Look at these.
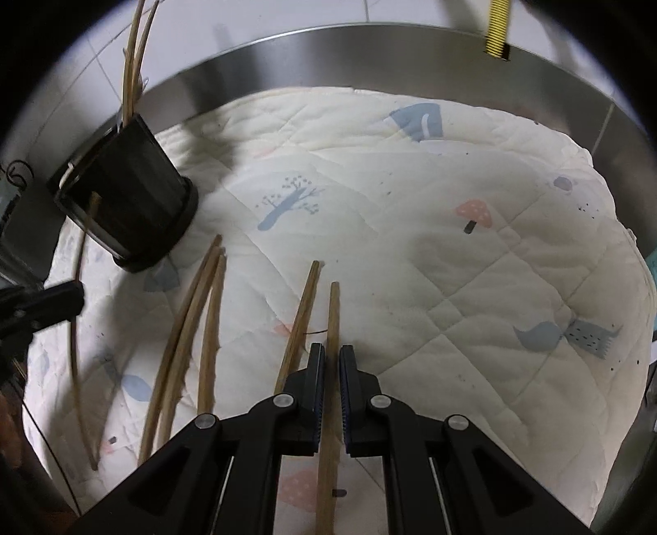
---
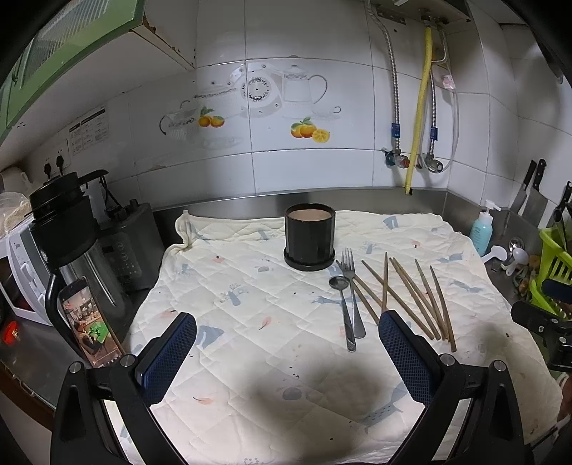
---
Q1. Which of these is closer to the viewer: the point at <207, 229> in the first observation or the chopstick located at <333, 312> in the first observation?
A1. chopstick located at <333, 312> in the first observation

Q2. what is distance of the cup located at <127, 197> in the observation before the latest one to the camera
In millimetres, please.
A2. 136

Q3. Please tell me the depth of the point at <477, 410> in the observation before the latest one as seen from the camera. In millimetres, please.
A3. 103

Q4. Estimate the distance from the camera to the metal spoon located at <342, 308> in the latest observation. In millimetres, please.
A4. 359

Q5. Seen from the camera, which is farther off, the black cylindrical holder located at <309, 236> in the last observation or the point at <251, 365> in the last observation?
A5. black cylindrical holder located at <309, 236> in the last observation

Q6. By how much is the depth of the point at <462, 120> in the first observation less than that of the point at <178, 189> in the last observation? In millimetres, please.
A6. 361

